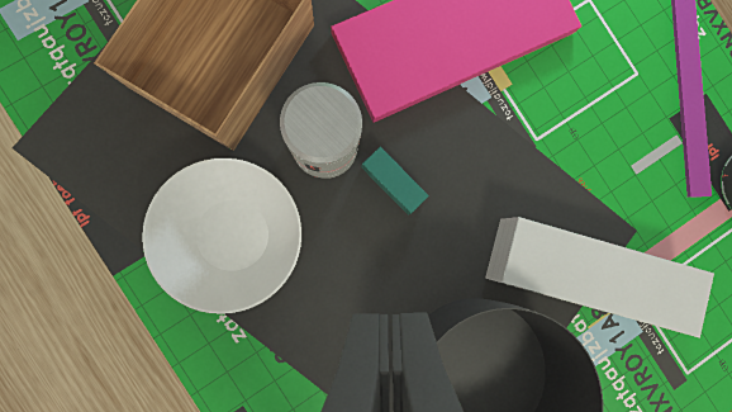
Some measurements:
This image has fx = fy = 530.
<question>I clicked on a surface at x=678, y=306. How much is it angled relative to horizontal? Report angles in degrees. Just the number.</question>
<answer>0</answer>
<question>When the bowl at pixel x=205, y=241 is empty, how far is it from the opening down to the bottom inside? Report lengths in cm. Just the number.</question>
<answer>4</answer>
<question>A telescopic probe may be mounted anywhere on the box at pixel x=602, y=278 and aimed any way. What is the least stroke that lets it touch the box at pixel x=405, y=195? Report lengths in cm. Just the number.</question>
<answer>8</answer>
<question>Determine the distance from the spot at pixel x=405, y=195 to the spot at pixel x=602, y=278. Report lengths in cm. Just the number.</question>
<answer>20</answer>
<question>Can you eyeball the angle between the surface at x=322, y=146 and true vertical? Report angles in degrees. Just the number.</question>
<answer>90</answer>
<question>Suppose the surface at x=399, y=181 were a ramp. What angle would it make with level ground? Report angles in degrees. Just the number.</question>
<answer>0</answer>
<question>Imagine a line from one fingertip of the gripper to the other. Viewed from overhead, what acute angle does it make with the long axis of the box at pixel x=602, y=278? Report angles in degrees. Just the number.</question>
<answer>17</answer>
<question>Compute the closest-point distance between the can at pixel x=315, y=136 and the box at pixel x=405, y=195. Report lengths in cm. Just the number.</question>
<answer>1</answer>
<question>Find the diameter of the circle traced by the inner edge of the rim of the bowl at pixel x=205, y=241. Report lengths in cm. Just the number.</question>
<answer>14</answer>
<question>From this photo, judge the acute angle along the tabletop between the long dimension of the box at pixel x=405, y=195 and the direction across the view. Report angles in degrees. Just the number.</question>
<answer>45</answer>
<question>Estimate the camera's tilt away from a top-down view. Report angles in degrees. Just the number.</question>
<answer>4</answer>
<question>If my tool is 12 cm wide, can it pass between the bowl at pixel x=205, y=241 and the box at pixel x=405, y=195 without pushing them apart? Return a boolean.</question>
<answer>False</answer>
